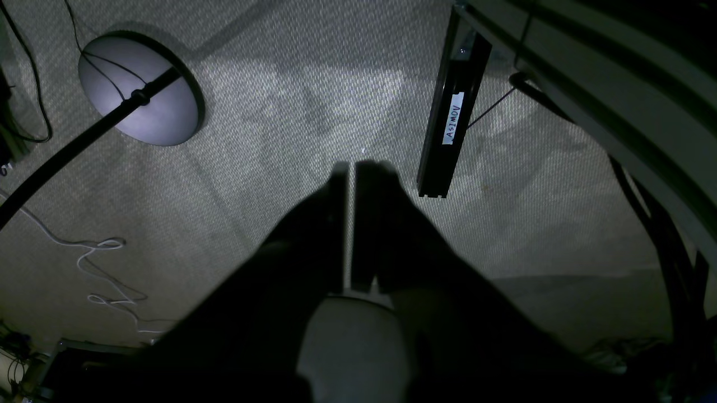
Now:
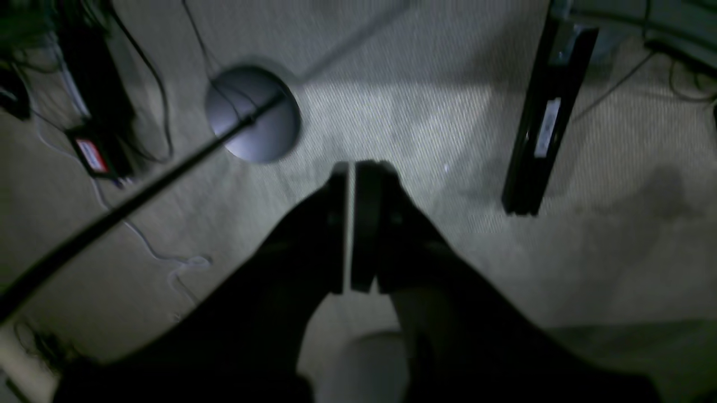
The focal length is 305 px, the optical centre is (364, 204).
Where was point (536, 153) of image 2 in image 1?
[444, 140]
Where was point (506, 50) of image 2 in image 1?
[415, 36]
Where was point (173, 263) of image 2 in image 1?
[82, 247]
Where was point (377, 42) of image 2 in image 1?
[280, 17]
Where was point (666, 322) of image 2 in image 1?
[551, 275]
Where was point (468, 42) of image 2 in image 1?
[378, 24]
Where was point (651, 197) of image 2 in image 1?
[543, 177]
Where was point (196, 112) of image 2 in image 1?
[72, 85]
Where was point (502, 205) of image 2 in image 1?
[417, 185]
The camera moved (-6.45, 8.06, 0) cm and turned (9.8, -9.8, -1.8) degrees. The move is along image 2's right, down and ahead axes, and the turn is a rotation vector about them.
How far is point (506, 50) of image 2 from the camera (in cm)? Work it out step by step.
Same point in image 1: (415, 36)
Lens distortion: small
With the camera's turn undone = (415, 36) rotated by (-9.8, 9.8, 1.8) degrees = (469, 96)
Disparity in y = 96 − 50 = 46 px
Pixels from centre = 96 − 204 = -108 px
Depth = (focal length × move down − pixels from centre × move ahead) / disparity = (305 × 8.06 − (-108) × 0) / 46 = (2458.3 − 0) / 46 = 2458.3 / 46 = 53.4 cm
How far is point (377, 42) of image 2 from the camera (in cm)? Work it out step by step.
Same point in image 1: (280, 17)
Lens distortion: small
With the camera's turn undone = (280, 17) rotated by (-9.8, 9.8, 1.8) degrees = (343, 85)
Disparity in y = 85 − 42 = 43 px
Pixels from centre = 85 − 204 = -119 px
Depth = (focal length × move down − pixels from centre × move ahead) / disparity = (305 × 8.06 − (-119) × 0) / 43 = (2458.3 − 0) / 43 = 2458.3 / 43 = 57.2 cm
